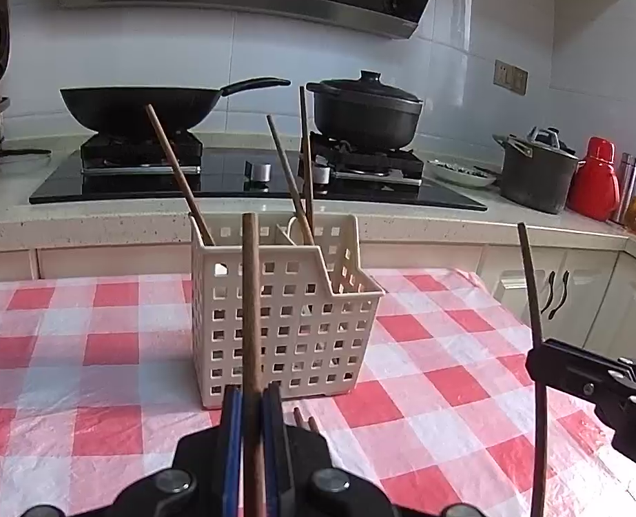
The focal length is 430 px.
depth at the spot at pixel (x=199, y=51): 96.4 centimetres
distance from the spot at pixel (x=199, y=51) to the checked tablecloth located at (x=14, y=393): 93.5 centimetres
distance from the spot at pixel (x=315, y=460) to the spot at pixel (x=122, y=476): 23.8 centimetres
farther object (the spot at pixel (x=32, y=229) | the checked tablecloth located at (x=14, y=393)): the spot at pixel (x=32, y=229)
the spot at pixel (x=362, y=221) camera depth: 61.1 centimetres
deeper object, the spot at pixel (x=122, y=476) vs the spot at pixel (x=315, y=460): the spot at pixel (x=122, y=476)
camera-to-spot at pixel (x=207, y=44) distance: 96.5 centimetres
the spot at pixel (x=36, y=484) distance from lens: 21.8 centimetres
